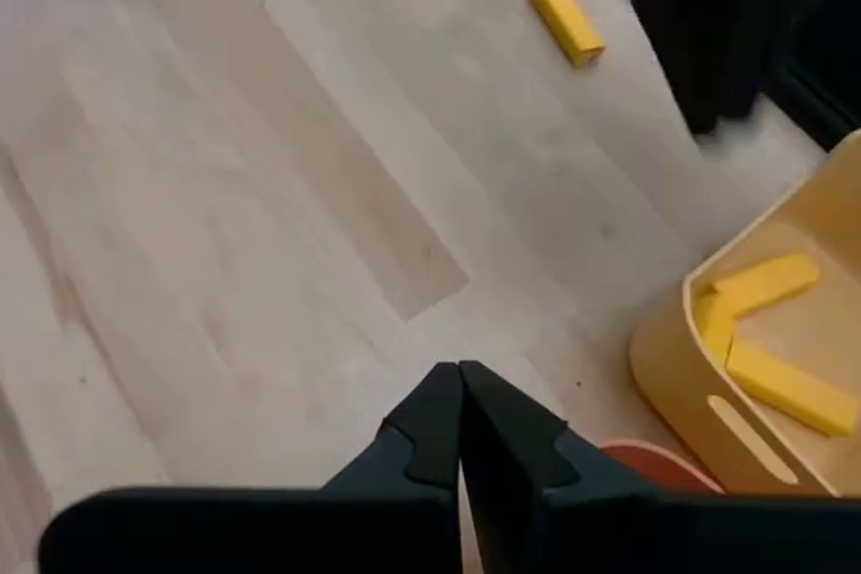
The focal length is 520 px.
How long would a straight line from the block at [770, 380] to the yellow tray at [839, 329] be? They're about 7.8 cm apart.
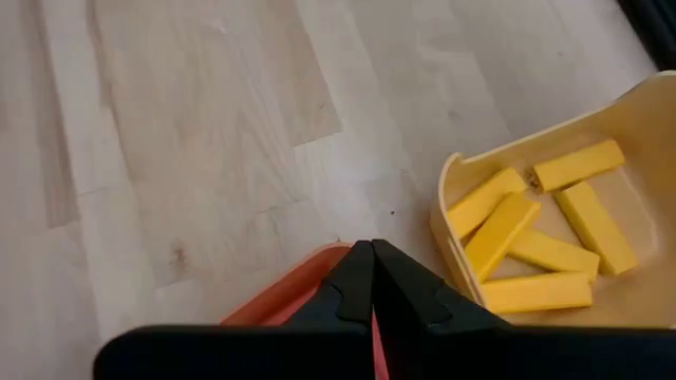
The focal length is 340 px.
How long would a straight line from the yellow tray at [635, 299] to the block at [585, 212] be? They're about 7.0 cm apart.
